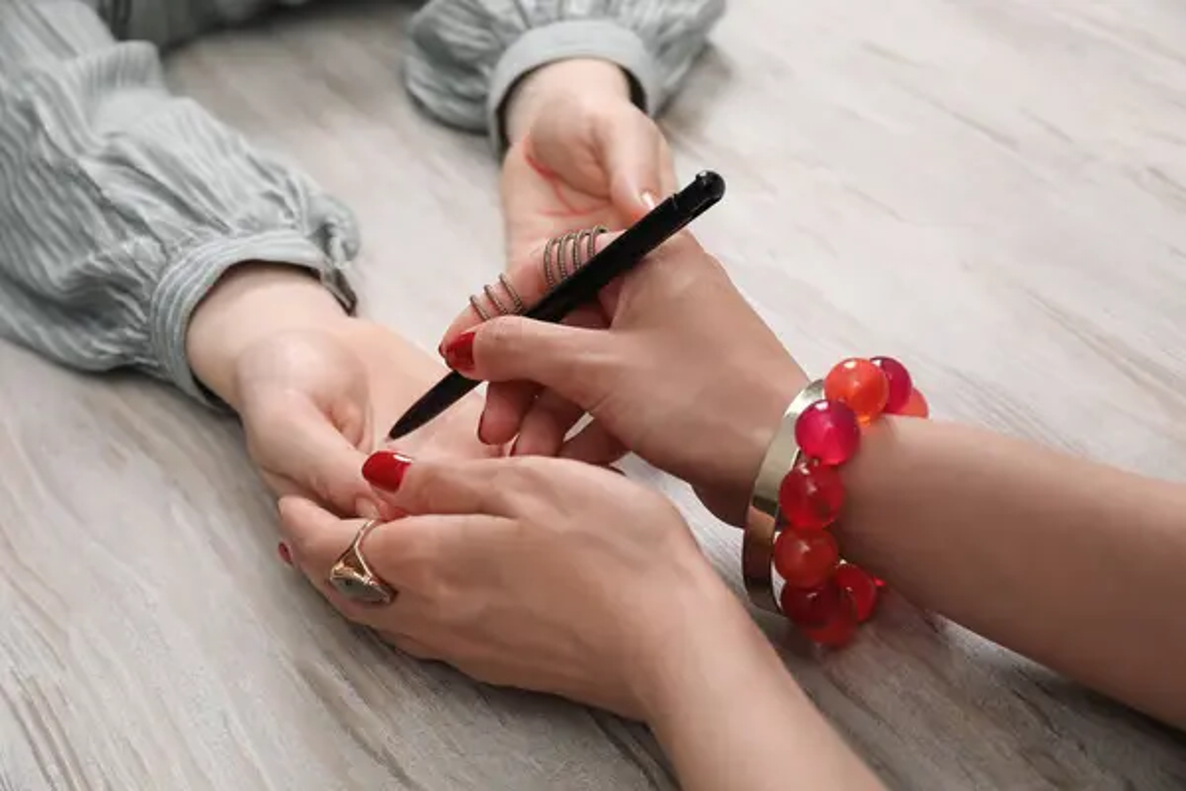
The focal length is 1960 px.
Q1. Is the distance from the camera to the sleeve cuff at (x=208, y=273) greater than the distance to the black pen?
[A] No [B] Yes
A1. B

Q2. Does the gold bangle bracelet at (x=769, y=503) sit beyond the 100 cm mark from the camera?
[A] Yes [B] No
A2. B

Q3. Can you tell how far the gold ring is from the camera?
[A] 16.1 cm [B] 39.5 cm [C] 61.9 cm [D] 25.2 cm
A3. C

